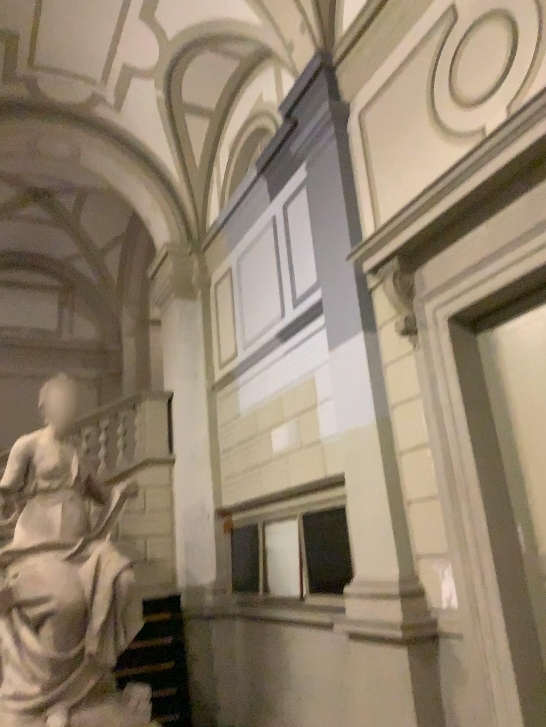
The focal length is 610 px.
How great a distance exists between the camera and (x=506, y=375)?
13.2 ft

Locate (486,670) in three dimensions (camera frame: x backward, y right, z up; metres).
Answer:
(-3.68, 1.30, -1.91)

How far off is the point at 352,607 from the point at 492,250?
8.98ft

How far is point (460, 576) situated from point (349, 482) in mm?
1158

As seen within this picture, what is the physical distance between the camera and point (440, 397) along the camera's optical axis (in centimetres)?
417

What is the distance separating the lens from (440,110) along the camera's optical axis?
432 cm

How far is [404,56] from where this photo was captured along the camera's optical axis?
4.90 m

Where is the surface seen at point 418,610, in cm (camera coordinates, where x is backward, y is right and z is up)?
(-417, 100, -175)

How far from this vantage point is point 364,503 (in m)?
4.68

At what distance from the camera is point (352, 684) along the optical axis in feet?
15.0

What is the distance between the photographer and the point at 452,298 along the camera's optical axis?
164 inches

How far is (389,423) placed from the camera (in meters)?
4.62

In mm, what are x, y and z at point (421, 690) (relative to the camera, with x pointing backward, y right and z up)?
(-4023, 987, -2216)

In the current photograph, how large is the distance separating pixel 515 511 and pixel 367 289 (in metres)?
2.03

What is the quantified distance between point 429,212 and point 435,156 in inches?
20.4

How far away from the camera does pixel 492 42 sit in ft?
13.0
